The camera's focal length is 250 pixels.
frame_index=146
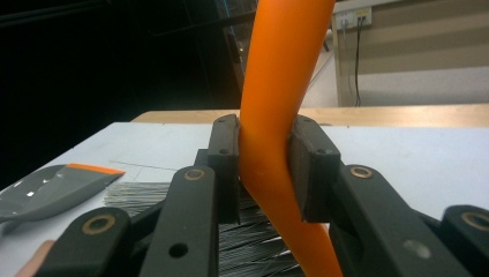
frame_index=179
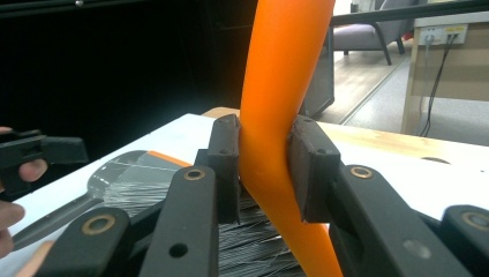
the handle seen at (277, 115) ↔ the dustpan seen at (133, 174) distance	41.8 centimetres
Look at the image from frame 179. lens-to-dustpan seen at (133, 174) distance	44.3 centimetres
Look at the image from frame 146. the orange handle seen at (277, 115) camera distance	8.6 centimetres
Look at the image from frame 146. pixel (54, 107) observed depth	108.6 centimetres
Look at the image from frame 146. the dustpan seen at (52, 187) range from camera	43.9 centimetres
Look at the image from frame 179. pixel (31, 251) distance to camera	32.3 centimetres
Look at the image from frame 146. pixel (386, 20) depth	120.1 centimetres
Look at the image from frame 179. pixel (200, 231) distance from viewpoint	5.2 centimetres
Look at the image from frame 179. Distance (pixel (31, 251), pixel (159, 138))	29.5 centimetres
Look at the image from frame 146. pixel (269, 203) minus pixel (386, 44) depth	-114.6 centimetres
